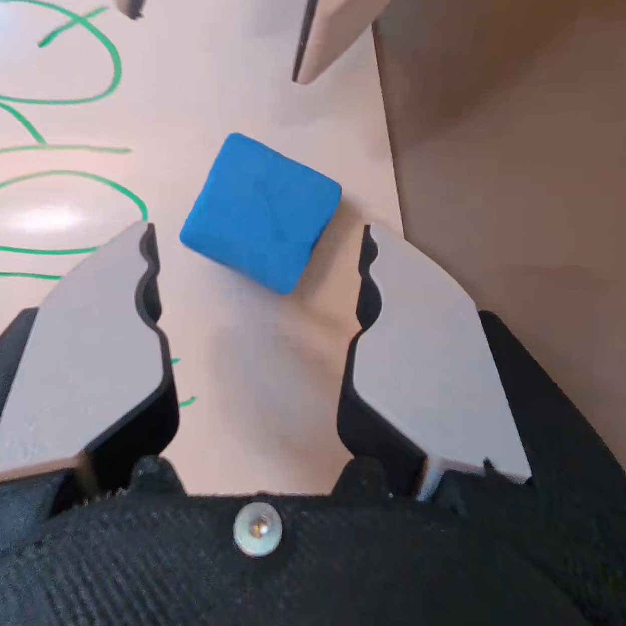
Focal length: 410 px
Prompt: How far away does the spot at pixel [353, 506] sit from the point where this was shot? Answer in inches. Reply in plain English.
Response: The distance between the lens and the spot at pixel [353, 506] is 2.3 in.

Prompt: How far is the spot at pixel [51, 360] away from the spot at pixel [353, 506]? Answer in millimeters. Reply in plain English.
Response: The distance of the spot at pixel [51, 360] from the spot at pixel [353, 506] is about 59 mm.

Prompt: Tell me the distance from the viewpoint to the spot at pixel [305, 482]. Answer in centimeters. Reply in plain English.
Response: Relative to the camera, the spot at pixel [305, 482] sits at a depth of 19.2 cm.

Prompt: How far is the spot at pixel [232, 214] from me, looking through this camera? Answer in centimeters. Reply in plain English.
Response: From where the picture was taken, the spot at pixel [232, 214] is about 14.0 cm away.

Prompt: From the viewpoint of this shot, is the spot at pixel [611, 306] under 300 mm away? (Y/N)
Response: Y

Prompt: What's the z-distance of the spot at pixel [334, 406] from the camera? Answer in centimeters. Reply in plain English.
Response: The camera sees the spot at pixel [334, 406] at a depth of 18.9 cm.

